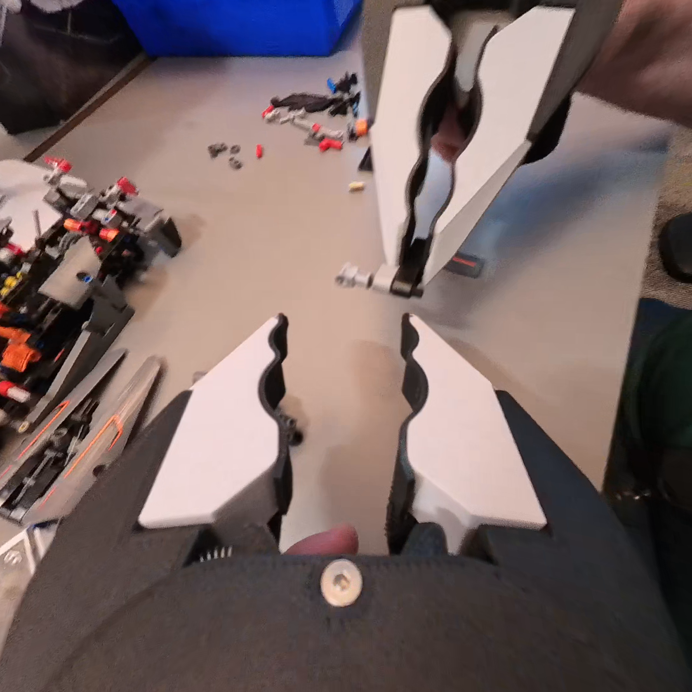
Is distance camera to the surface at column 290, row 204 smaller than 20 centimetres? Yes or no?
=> no
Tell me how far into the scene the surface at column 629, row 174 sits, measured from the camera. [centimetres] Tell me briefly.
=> The surface at column 629, row 174 sits 25.3 centimetres from the camera.
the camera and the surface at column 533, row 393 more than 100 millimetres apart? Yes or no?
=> yes
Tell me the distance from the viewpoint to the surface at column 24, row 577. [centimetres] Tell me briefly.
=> The estimated depth of the surface at column 24, row 577 from the camera is 17.6 centimetres.
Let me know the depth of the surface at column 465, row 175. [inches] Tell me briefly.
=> The surface at column 465, row 175 sits 5.3 inches from the camera.
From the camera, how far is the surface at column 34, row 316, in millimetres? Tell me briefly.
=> The surface at column 34, row 316 is at a depth of 223 millimetres.
